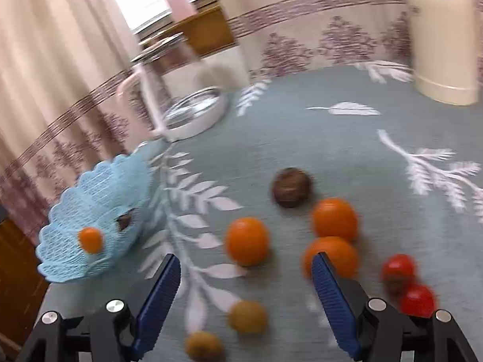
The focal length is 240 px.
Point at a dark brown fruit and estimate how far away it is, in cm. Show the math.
Location: (291, 185)
Edges: (282, 206), (300, 170)
Size in the image = sqrt((300 - 282)**2 + (206 - 170)**2) = 40 px
Real size ~ 4.0 cm
Depth = focal length * real size / size in the image = 240 * 4.0 / 40 = 24.0 cm
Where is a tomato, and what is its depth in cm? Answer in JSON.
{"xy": [418, 301], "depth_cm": 11.1}
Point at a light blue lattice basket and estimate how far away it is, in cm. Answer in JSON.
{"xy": [115, 188], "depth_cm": 35.6}
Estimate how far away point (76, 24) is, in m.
0.439
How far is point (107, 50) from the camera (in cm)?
50.7
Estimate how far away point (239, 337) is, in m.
0.162
